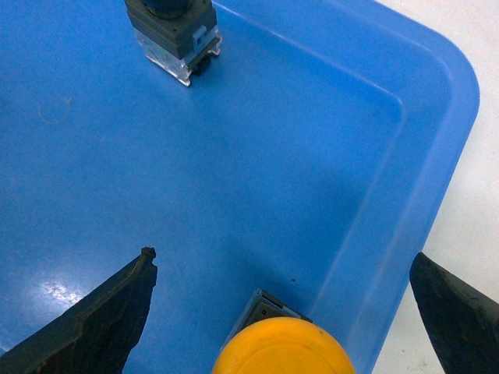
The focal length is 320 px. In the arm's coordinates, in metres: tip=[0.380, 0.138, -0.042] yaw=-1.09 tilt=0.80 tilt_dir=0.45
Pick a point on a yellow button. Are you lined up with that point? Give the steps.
Yellow button: at (281, 346)
Spot straight below the gripper: (269, 274)
Offset right in the picture ≈ -0.002 m
Offset up in the picture ≈ -0.019 m
Picture right, in the arm's axes = (cos(yaw), sin(yaw)) = (cos(-1.09), sin(-1.09)) = (0.462, -0.887)
Picture up, in the arm's axes = (-sin(yaw), cos(yaw)) = (0.887, 0.462)
Move = offset right × picture right + offset up × picture up = -0.002 × (0.462, -0.887) + (-0.019) × (0.887, 0.462) = (-0.018, -0.007) m
New position = tip + move = (0.380, 0.138) + (-0.018, -0.007) = (0.362, 0.131) m
Length of the move = √((-0.018)² + (-0.007)²) = 0.019 m
Lined up (within 0.02 m)? 0.019 < 0.02, so yes
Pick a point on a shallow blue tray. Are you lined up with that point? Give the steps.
Shallow blue tray: at (406, 194)
Spot straight below the gripper: (269, 274)
Offset right in the picture ≈ 0.063 m
Offset up in the picture ≈ 0.036 m
Picture right, in the arm's axes = (cos(yaw), sin(yaw)) = (cos(-1.09), sin(-1.09)) = (0.462, -0.887)
Picture up, in the arm's axes = (-sin(yaw), cos(yaw)) = (0.887, 0.462)
Move = offset right × picture right + offset up × picture up = 0.063 × (0.462, -0.887) + 0.036 × (0.887, 0.462) = (0.061, -0.039) m
New position = tip + move = (0.380, 0.138) + (0.061, -0.039) = (0.441, 0.099) m
Length of the move = √(0.061² + (-0.039)²) = 0.072 m
Lined up (within 0.02 m)? 0.072 ≥ 0.02, so no
